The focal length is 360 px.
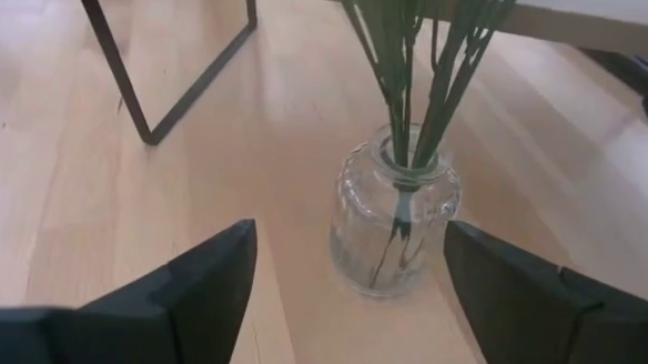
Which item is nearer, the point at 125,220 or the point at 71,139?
the point at 125,220

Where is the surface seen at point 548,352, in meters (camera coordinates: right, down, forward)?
(0.042, 0.032, 0.068)

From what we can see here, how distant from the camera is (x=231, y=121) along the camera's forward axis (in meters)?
0.299

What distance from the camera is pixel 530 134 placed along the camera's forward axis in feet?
1.019

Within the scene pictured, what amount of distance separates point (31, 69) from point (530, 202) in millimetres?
448

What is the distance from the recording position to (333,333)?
0.651ft

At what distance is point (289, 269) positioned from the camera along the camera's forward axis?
22.1 centimetres

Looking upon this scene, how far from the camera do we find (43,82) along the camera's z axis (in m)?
0.318

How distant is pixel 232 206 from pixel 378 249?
11.5 cm

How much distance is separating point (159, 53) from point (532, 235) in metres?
0.363

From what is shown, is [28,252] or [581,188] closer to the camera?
[28,252]

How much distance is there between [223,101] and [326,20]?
0.591ft

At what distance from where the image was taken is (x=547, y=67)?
1.253ft

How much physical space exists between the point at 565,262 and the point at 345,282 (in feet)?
0.475

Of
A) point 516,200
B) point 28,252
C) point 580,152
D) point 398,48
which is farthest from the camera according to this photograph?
point 580,152

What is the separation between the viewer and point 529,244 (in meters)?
0.240

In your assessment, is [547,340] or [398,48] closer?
[547,340]

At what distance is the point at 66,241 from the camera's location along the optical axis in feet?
0.730

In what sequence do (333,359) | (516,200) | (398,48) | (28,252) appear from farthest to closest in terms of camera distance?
(516,200), (28,252), (333,359), (398,48)

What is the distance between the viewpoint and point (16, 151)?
0.874ft

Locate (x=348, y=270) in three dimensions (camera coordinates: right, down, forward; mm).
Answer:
(15, 54, 220)

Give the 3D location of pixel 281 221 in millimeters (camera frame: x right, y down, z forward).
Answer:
(-29, 26, 241)

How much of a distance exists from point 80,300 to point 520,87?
400 mm
